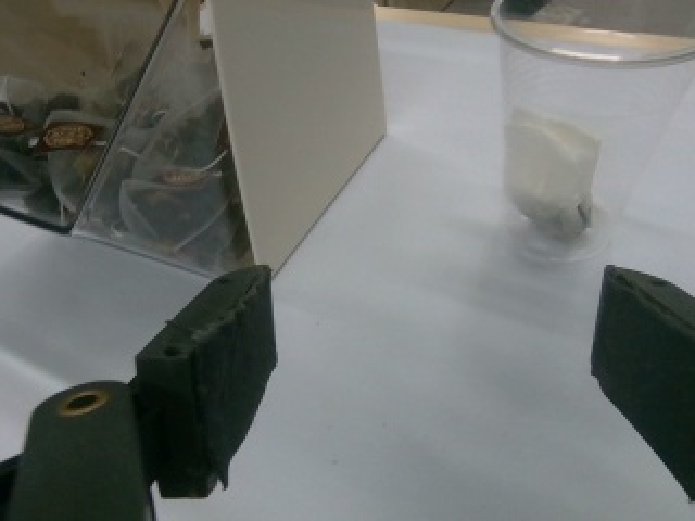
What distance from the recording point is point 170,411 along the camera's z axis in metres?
0.069

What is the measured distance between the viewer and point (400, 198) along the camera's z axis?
0.233 m

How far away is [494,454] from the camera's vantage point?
14.8cm

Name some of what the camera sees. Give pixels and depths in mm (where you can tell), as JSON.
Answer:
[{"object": "single white tea bag", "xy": [548, 166], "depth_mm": 162}, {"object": "clear plastic cup", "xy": [607, 120]}]

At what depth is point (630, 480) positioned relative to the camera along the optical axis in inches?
5.36

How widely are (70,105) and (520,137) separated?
0.618ft

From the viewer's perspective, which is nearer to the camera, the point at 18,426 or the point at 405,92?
the point at 18,426

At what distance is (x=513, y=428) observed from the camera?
0.499 ft

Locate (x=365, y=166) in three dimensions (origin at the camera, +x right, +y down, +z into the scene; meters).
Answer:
(0.011, -0.051, 0.253)

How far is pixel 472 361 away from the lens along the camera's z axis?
0.558 feet

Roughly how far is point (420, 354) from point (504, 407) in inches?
1.39

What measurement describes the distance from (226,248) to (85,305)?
0.245 ft

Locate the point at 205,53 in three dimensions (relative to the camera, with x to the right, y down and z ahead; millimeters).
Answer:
(-44, -65, 151)

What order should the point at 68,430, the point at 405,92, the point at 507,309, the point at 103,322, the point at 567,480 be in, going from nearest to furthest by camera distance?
the point at 68,430 → the point at 567,480 → the point at 507,309 → the point at 103,322 → the point at 405,92

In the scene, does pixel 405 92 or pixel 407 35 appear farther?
pixel 407 35

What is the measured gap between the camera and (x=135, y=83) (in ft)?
0.440

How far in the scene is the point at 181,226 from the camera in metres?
0.175

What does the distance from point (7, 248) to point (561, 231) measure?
0.265 metres
